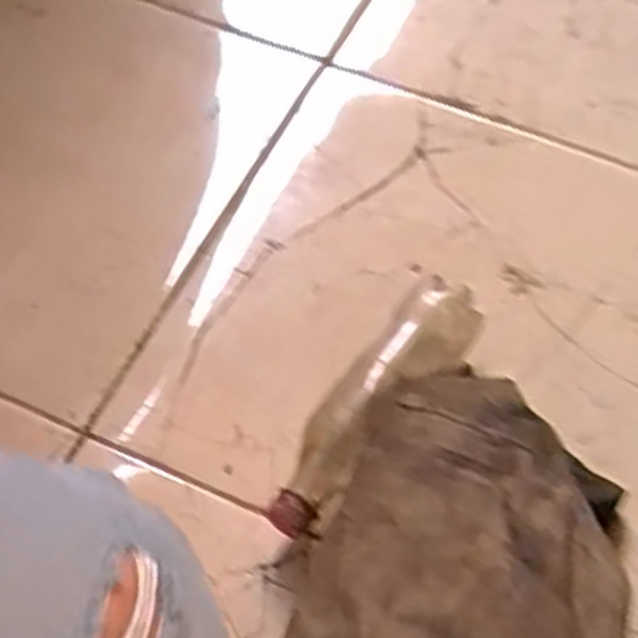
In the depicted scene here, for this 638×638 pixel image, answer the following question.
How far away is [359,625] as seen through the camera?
1.484 feet

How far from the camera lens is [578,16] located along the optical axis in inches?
34.11

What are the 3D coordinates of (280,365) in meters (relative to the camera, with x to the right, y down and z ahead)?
(-0.028, 0.036, 0.648)

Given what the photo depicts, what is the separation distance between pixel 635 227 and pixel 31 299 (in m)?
0.471

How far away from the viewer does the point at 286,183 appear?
75.3cm

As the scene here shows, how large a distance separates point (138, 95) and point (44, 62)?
10.3cm

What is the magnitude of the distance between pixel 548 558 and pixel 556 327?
0.771 ft

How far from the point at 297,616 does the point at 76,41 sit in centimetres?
60.2

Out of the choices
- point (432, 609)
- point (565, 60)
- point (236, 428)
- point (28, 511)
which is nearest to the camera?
point (28, 511)

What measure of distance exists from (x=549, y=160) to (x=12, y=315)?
1.472ft

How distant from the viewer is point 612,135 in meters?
0.781

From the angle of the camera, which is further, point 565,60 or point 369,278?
point 565,60

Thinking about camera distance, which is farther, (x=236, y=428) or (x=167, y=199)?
(x=167, y=199)

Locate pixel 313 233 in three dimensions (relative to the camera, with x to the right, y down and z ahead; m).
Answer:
(-0.004, -0.063, 0.725)

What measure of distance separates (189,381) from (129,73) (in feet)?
1.140

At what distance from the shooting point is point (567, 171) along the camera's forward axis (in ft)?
2.509

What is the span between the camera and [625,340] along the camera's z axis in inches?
26.34

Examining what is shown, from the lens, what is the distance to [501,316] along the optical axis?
0.676 meters

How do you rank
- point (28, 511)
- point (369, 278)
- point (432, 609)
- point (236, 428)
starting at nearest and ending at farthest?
point (28, 511)
point (432, 609)
point (236, 428)
point (369, 278)

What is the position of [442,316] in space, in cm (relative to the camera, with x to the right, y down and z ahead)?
(8.4, 0.1, 61.7)

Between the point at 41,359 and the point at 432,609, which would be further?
the point at 41,359

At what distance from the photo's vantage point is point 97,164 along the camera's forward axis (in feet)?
2.584

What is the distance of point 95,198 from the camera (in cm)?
75.6
